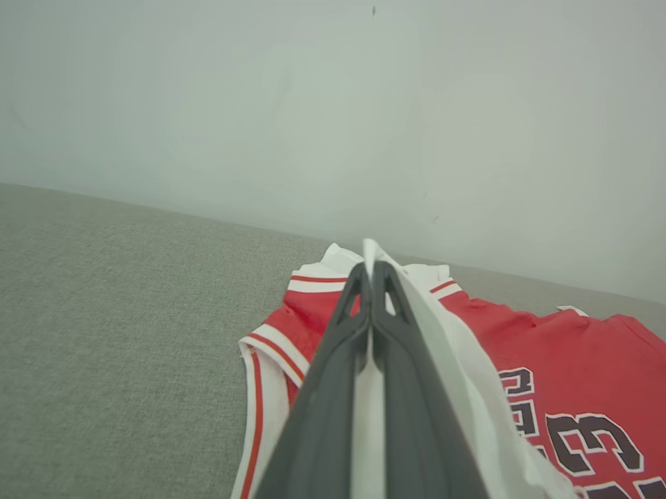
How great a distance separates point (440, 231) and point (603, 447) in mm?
397

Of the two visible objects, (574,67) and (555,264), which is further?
(555,264)

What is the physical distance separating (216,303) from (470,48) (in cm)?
44.3

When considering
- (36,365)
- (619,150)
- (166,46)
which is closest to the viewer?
(36,365)

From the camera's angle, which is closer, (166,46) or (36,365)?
(36,365)

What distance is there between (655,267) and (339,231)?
677 mm

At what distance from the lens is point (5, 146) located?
0.471 metres

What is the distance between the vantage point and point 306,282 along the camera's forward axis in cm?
26.4

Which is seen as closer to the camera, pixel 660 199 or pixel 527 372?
pixel 527 372

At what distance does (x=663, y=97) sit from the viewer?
461 mm

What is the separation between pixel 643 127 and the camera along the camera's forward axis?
0.483 metres

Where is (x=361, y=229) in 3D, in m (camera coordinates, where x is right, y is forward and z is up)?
(0.048, 0.553, 0.034)

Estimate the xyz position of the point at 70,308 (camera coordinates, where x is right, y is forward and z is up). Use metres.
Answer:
(-0.167, 0.223, -0.038)

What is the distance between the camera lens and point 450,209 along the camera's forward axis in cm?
54.2

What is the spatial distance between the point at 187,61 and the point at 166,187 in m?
0.172

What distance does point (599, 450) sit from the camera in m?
0.200

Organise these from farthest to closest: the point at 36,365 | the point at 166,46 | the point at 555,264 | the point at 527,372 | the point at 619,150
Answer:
1. the point at 555,264
2. the point at 619,150
3. the point at 166,46
4. the point at 527,372
5. the point at 36,365

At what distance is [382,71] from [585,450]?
0.457m

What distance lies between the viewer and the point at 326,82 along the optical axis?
0.448m

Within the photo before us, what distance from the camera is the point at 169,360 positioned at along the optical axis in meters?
0.203

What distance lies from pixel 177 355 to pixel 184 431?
0.164 ft

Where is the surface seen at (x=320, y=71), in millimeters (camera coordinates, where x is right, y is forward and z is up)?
(-14, 441, 231)

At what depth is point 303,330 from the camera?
0.231 metres
